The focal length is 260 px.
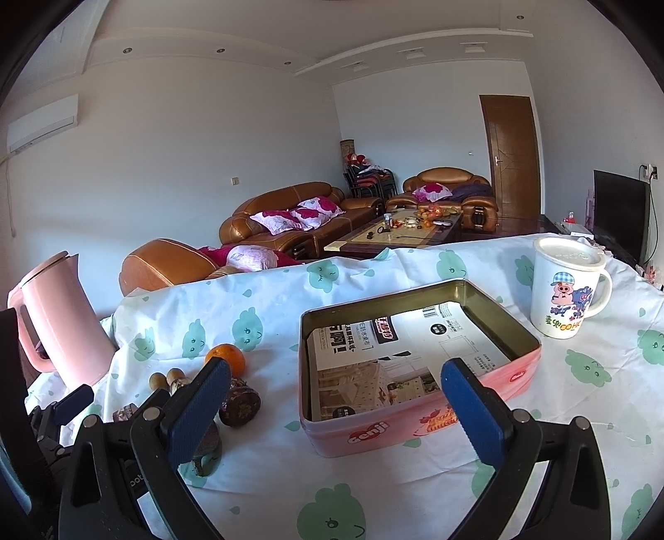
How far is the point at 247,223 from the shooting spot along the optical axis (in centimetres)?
243.9

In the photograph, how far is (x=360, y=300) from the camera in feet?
0.93

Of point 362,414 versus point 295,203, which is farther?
point 295,203

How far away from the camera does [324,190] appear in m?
3.51

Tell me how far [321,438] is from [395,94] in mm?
4799

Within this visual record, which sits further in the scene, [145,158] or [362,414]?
[145,158]

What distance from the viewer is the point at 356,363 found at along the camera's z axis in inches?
10.03

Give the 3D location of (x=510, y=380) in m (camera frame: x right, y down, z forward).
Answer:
(0.134, 0.072, 0.152)

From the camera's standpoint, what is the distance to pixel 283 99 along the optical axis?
2.96 metres

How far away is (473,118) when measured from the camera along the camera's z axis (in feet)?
9.81

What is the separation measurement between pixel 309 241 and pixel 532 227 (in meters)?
3.30

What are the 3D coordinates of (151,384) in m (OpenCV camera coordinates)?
(-0.225, 0.121, 0.235)

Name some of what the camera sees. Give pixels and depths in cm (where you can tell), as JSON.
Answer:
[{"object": "cartoon mug", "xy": [566, 288]}, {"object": "pink tin", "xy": [419, 419], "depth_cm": 15.3}]

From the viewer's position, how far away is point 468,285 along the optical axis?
27.0 centimetres

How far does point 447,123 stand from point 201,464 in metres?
4.59

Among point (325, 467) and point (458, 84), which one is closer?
point (325, 467)

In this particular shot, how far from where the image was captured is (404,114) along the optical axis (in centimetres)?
349.4

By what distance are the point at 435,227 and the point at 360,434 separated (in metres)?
1.88
